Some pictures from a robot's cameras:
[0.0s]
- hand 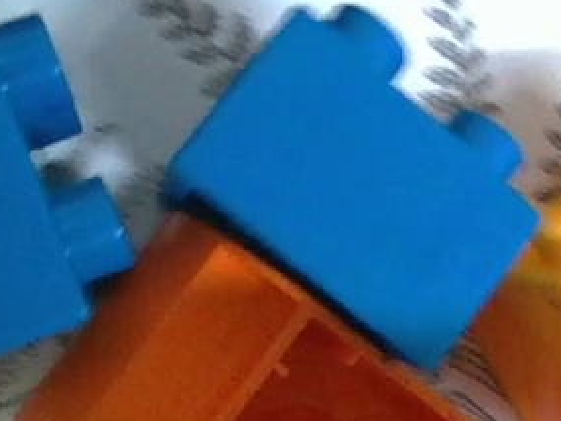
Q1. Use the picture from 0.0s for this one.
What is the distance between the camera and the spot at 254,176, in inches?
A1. 2.7 inches

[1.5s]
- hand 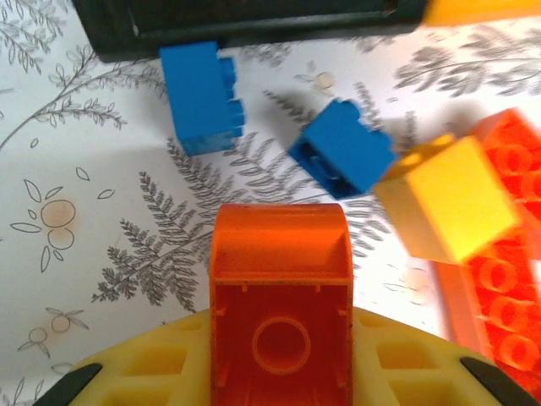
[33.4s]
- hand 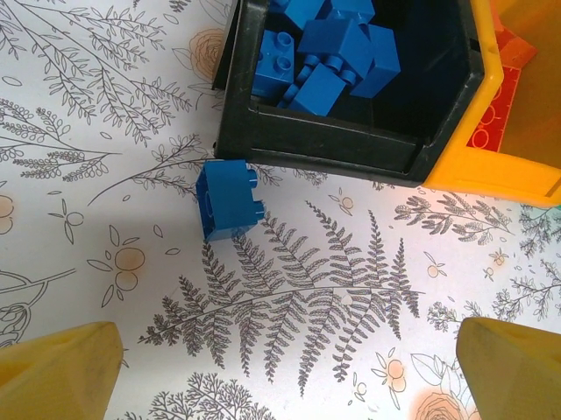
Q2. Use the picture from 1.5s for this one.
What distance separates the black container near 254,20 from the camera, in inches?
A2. 4.4 inches

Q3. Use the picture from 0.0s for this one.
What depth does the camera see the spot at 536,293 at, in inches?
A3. 3.2 inches

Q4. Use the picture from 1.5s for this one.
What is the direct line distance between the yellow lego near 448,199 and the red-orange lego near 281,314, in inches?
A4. 3.3 inches

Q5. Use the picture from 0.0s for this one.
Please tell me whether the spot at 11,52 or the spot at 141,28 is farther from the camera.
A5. The spot at 141,28

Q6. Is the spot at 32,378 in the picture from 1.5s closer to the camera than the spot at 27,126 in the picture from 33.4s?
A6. Yes

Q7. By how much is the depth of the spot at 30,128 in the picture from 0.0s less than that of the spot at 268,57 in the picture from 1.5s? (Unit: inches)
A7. 2.7 inches

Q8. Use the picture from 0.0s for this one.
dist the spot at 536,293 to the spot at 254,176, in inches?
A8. 1.4 inches

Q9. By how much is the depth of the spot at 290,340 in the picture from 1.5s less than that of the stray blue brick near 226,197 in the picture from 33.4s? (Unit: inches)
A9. 3.1 inches

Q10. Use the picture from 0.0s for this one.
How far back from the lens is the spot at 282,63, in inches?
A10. 2.8 inches

